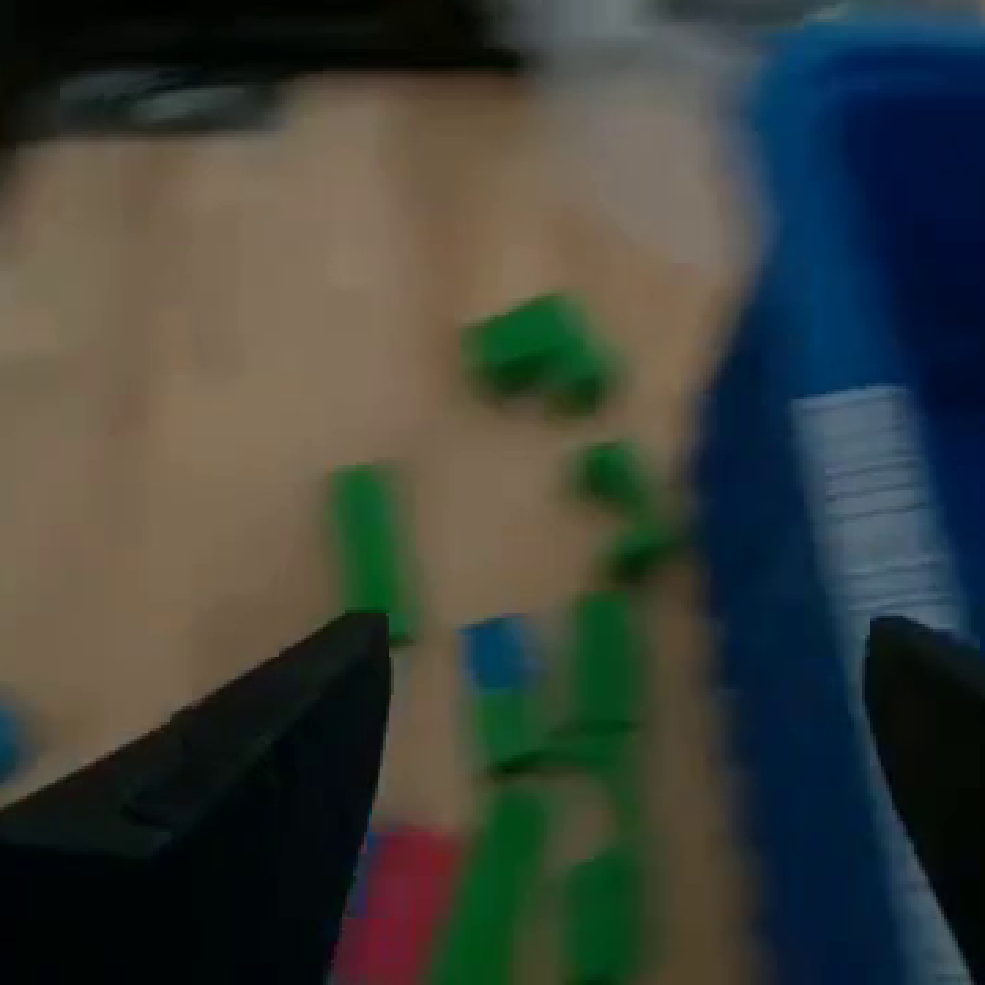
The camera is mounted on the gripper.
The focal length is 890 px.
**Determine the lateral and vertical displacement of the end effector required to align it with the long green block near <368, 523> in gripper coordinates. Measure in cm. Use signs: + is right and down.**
-9.7, +10.5

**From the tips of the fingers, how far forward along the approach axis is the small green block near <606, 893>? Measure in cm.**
17.9

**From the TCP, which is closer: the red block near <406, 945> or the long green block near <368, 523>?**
red block

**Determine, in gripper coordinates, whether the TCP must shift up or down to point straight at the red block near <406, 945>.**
down

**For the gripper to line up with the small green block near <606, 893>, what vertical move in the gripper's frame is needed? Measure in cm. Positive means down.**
+21.6

